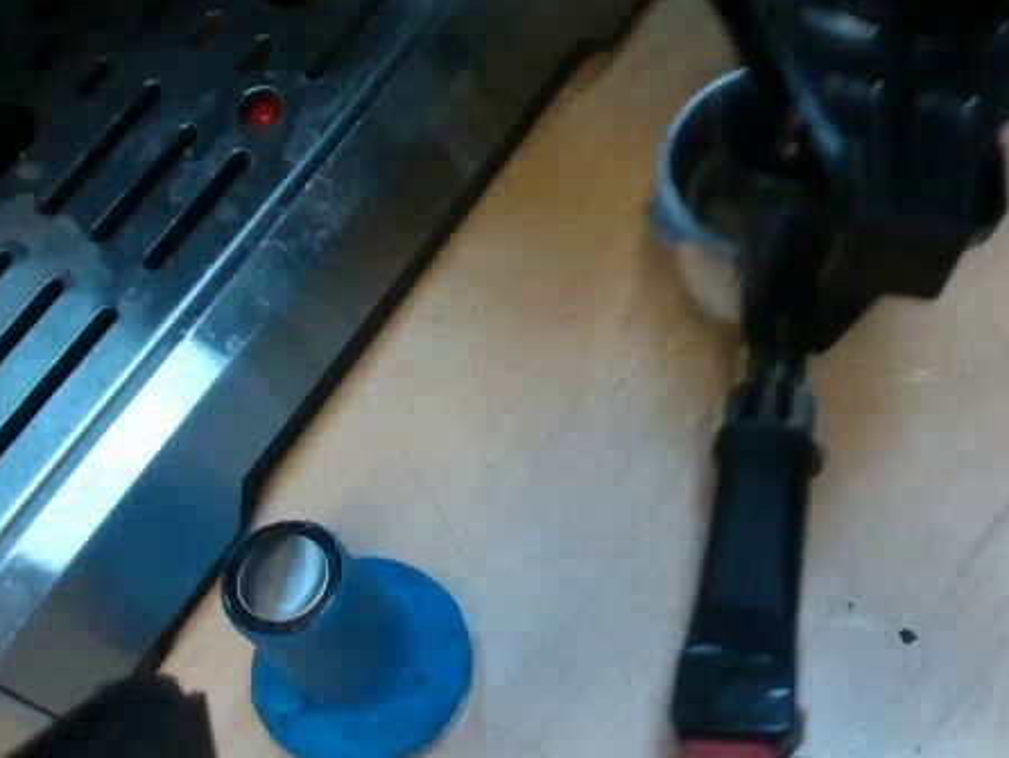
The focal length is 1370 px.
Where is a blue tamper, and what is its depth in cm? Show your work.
Pixel: (363, 645)
Edge pixels: (252, 668), (458, 607)
Size in the image = sqrt((458 - 252)^2 + (668 - 607)^2) = 215 px
Physical size: about 4.8 cm
Depth = focal length * physical size / size in the image = 1370 * 4.8 / 215 = 30.6 cm
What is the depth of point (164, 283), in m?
0.313
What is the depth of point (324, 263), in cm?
32.4
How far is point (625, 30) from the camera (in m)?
0.409
